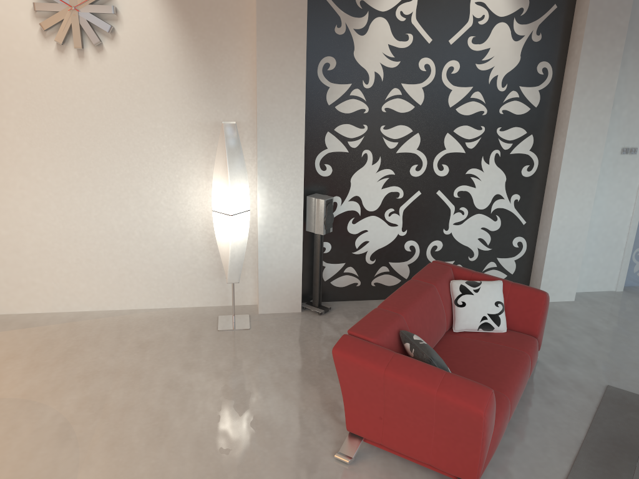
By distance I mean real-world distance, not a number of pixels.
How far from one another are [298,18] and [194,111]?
116 centimetres

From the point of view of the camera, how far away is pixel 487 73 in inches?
195

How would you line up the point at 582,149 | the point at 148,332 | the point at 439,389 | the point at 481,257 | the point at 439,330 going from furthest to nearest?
the point at 481,257 > the point at 582,149 > the point at 148,332 > the point at 439,330 > the point at 439,389

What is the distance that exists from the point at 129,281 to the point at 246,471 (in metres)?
2.46

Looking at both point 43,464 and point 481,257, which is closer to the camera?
point 43,464

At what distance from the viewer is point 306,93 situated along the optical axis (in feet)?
15.7

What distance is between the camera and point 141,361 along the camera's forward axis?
171 inches

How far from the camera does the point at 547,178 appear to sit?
5.36m

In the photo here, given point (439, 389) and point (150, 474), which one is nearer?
point (439, 389)

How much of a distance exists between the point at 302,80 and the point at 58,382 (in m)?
2.98

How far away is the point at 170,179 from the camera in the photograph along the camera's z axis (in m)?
4.83

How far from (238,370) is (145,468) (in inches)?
44.5

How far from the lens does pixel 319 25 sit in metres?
4.60

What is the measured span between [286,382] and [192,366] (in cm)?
76

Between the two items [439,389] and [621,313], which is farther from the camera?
[621,313]

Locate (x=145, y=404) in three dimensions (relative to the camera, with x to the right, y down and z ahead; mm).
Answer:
(-1203, 1138, 3816)

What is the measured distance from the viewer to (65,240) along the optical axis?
4872mm

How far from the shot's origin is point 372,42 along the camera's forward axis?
471cm

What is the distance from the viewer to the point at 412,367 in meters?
3.07

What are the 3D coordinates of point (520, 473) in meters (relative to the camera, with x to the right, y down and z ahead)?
(1.19, 1.39, 3.29)

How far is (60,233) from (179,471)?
8.49 ft

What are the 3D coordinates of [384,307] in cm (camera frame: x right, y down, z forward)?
(43, 46, 369)

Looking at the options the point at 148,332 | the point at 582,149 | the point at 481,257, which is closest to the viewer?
the point at 148,332
